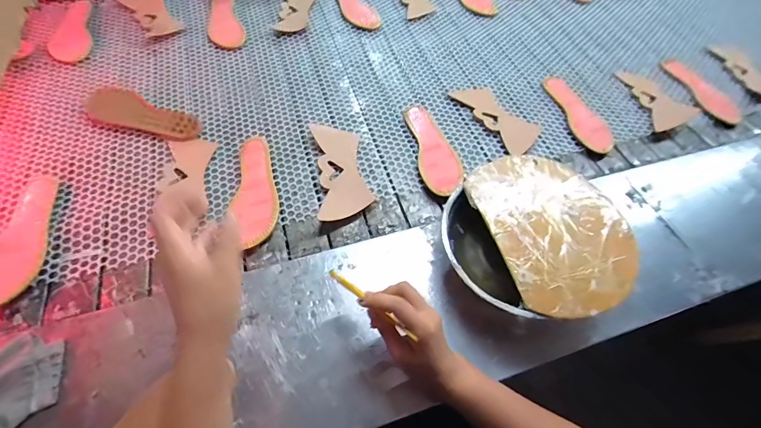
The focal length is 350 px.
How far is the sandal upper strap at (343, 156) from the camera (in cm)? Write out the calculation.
Edges: (325, 125), (334, 221)
True span: about 17.3 cm
Span in the image = sqrt((334 - 325)^2 + (221 - 125)^2) = 96 px
Depth = focal length * true span / span in the image = 350 * 17.3 / 96 = 63.1 cm
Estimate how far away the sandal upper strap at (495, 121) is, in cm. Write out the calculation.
Edges: (456, 90), (523, 153)
True span: about 19.3 cm
Span in the image = sqrt((523 - 456)^2 + (153 - 90)^2) = 92 px
Depth = focal length * true span / span in the image = 350 * 19.3 / 92 = 73.4 cm
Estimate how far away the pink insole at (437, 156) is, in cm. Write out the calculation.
Edges: (412, 106), (451, 194)
True span: about 18.4 cm
Span in the image = sqrt((451 - 412)^2 + (194 - 106)^2) = 96 px
Depth = focal length * true span / span in the image = 350 * 18.4 / 96 = 67.1 cm
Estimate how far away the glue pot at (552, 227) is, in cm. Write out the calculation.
Edges: (442, 239), (636, 240)
True span: about 27.4 cm
Span in the image = sqrt((636 - 442)^2 + (240 - 239)^2) = 194 px
Depth = focal length * true span / span in the image = 350 * 27.4 / 194 = 49.4 cm
